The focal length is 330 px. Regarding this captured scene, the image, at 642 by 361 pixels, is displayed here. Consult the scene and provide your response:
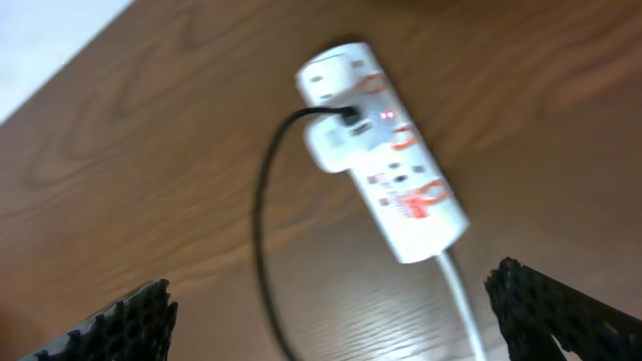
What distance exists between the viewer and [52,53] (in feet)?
1.37

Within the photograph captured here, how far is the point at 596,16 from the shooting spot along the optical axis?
25.5cm

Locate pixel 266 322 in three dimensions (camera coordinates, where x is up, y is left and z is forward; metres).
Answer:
(-0.159, 0.057, 0.360)

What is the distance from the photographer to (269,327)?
359 mm

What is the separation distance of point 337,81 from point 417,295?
213mm

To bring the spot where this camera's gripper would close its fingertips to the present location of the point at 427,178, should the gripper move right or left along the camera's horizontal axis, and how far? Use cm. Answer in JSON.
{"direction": "right", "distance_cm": 9.4}

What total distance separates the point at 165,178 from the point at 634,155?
17.92 inches

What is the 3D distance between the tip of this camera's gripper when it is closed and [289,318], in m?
0.28

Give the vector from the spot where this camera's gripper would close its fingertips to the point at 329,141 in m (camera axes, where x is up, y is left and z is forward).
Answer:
(0.065, -0.010, 0.174)

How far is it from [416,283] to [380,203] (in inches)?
3.47

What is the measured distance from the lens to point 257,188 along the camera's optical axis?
1.165ft

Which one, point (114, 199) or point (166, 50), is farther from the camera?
point (114, 199)

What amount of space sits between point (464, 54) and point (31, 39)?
0.49m

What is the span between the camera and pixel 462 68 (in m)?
0.29

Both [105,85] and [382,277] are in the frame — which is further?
[105,85]

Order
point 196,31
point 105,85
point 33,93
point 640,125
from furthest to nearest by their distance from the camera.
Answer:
point 33,93 > point 105,85 > point 196,31 > point 640,125

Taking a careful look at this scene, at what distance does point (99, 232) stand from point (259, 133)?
27.0 centimetres

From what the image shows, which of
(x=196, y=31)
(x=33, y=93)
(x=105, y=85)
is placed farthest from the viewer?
(x=33, y=93)

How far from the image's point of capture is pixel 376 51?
309mm

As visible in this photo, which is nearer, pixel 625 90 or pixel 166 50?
pixel 625 90

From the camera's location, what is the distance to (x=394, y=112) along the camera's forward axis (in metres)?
0.29

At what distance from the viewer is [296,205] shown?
0.34 m

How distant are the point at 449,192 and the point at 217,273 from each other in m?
0.27

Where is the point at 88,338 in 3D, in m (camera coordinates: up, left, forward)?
(-0.032, 0.047, 0.066)

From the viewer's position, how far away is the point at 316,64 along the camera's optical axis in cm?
29.8

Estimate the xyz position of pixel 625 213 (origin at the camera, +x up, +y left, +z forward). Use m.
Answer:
(-0.027, -0.244, 0.256)

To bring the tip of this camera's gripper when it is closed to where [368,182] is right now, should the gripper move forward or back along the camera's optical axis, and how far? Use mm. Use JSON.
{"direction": "forward", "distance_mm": 197}
